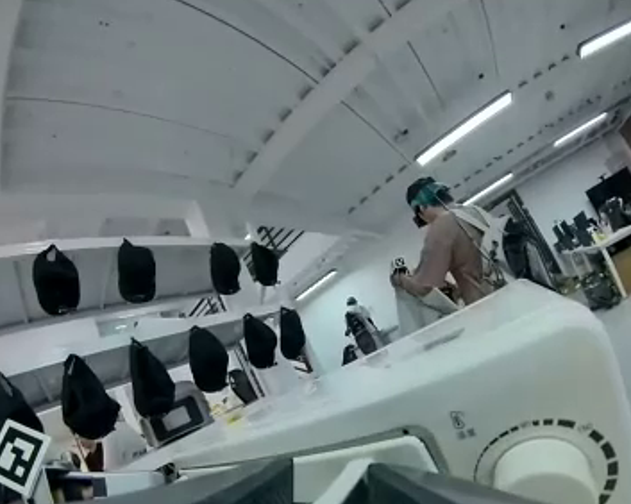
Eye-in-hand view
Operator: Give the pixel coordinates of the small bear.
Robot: No small bear in view, so I can't say.
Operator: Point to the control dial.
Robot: 551,472
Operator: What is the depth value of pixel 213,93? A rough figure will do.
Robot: The depth is 1.8 m.
